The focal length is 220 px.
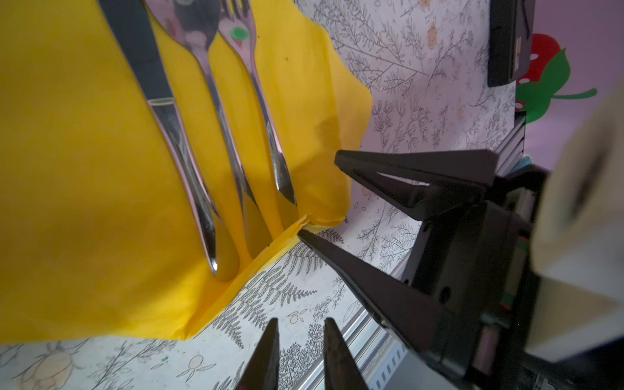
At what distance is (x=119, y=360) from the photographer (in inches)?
4.47

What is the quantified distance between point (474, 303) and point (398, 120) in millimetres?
173

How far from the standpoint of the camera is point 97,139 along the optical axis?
94 millimetres

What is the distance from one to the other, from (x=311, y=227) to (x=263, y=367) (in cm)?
10.7

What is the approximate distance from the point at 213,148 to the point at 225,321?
104 millimetres

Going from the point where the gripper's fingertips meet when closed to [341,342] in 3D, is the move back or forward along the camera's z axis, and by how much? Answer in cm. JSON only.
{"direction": "back", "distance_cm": 1.7}

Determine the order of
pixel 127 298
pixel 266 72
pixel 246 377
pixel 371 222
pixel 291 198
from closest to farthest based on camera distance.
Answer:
pixel 246 377 < pixel 127 298 < pixel 266 72 < pixel 291 198 < pixel 371 222

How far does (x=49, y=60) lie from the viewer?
0.08 m

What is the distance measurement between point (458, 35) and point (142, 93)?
1.077ft

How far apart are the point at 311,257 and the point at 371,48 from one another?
0.17 meters

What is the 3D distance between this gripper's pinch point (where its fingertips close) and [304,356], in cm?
12.1

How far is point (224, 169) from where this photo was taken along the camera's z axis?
0.415 ft

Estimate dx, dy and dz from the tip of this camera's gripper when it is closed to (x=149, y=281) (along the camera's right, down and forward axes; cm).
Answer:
(-7.9, -1.3, 2.0)

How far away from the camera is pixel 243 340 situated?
15.4 centimetres

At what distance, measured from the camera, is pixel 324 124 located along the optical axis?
6.23 inches

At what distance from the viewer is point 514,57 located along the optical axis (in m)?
0.29

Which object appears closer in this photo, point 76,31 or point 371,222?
point 76,31

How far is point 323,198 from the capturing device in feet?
0.55

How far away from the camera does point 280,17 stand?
131 millimetres

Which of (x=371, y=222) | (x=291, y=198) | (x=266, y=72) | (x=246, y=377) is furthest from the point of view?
(x=371, y=222)

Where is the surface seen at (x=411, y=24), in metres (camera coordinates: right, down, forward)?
(0.102, -0.158, 0.204)

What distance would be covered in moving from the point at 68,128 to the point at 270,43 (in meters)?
0.11

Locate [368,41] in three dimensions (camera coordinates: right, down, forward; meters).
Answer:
(0.053, -0.123, 0.177)

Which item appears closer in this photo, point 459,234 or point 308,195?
point 459,234

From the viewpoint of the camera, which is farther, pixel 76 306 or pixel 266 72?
pixel 266 72

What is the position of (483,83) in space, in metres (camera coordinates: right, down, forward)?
(0.260, -0.162, 0.313)

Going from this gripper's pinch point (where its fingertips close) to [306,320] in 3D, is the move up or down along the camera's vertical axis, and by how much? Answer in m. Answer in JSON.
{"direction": "down", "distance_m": 0.041}
